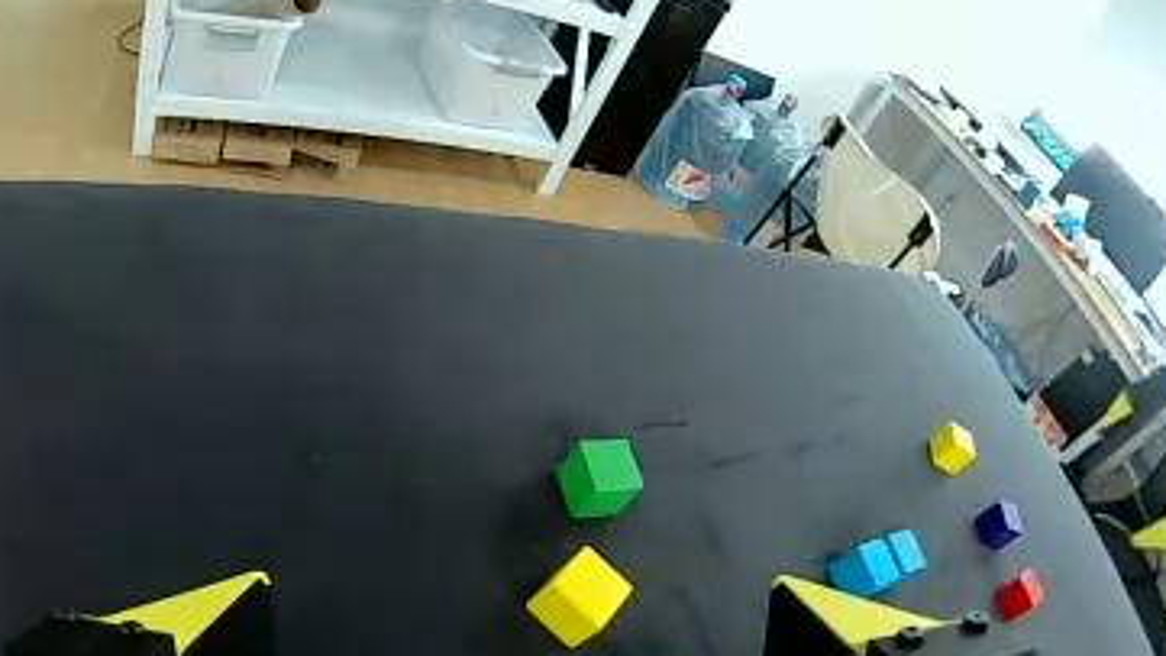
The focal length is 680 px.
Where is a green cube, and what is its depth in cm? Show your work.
Pixel: (599, 476)
Edge pixels: (560, 479), (641, 479)
Apparent size = 641 - 560 = 81 px
True size ~ 4.1 cm
Distance from the camera = focal length * true size / apparent size = 680 * 4.1 / 81 = 34.4 cm
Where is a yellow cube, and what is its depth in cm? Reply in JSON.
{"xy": [586, 589], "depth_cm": 28.2}
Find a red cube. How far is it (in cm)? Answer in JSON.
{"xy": [1022, 596], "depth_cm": 41.5}
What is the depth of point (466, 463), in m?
0.337
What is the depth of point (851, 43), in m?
2.474
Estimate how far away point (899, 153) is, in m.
2.823
